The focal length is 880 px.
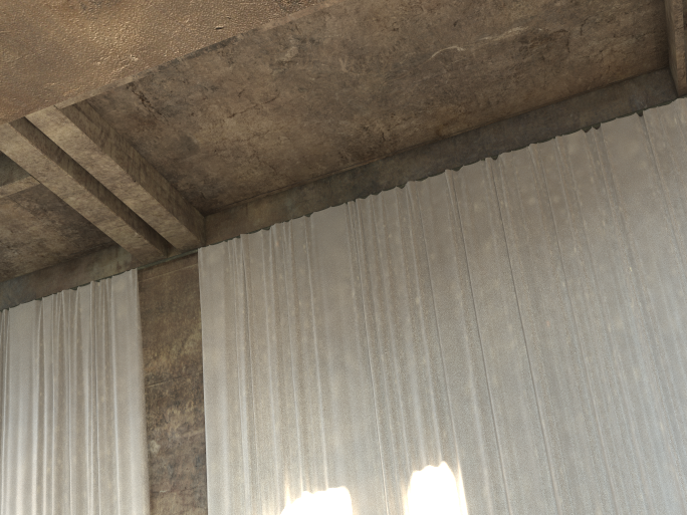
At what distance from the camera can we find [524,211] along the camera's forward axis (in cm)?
1207

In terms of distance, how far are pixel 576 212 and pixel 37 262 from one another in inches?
346

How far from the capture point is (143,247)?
14.0 meters

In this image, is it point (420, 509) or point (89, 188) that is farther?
point (89, 188)

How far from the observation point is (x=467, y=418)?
11.0 m

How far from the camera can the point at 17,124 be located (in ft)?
38.5

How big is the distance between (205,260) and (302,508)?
4.36 m

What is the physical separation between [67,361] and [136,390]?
148cm

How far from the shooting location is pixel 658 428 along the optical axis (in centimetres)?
1006

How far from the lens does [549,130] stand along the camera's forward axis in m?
12.7

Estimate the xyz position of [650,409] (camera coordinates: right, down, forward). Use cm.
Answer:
(365, 177, 1020)

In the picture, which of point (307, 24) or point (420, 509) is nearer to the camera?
point (420, 509)

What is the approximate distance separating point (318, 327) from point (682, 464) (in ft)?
17.2

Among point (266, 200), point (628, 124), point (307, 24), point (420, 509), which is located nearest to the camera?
point (420, 509)

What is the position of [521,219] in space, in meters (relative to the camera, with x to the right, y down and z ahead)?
(2.40, -0.51, 12.07)

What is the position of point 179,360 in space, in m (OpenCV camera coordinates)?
(-2.47, 1.55, 13.35)

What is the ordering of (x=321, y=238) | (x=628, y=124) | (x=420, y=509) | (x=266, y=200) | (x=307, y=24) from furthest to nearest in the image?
(x=266, y=200)
(x=321, y=238)
(x=628, y=124)
(x=307, y=24)
(x=420, y=509)

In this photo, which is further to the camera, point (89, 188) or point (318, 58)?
point (89, 188)

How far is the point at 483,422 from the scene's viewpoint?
10866 mm

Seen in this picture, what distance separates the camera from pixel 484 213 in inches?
485

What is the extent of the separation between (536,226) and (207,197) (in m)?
5.13

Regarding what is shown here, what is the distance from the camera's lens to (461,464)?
10.7 m

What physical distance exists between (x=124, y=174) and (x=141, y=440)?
12.2ft
